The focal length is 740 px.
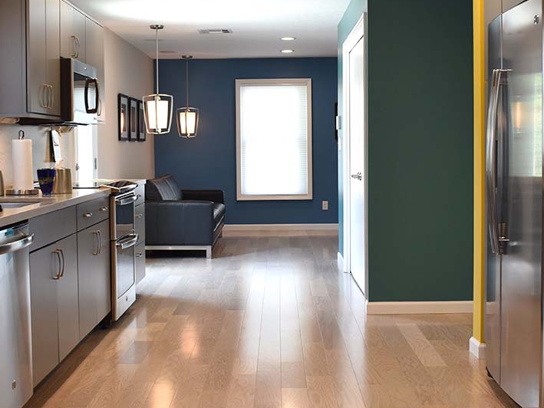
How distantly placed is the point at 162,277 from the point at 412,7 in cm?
345

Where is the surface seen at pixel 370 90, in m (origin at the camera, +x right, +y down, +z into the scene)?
(0.71, -0.82, 5.34)

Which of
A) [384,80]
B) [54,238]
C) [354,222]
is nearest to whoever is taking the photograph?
[54,238]

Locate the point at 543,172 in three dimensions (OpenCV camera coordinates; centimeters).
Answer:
(106, -13, 293)

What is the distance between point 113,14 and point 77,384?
412 cm

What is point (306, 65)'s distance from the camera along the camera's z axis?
10.5m

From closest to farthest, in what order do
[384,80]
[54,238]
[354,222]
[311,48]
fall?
[54,238]
[384,80]
[354,222]
[311,48]

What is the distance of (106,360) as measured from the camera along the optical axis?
4.32 m

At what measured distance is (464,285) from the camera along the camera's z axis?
5503mm

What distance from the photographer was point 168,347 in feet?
15.0

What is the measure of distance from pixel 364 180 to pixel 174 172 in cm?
548

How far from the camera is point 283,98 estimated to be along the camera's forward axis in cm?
1051

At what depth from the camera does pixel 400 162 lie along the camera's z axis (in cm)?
537

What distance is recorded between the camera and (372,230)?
5430 millimetres

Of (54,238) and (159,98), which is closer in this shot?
(54,238)

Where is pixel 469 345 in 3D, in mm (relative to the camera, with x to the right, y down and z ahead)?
(1183, 843, 4518)

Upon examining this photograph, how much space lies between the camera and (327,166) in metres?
10.5

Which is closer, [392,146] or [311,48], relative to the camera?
[392,146]

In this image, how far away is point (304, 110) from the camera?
34.6 ft

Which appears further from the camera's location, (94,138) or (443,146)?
(94,138)

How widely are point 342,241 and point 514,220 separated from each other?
14.1 ft

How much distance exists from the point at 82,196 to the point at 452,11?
9.55 feet

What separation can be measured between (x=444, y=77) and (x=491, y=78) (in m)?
1.72
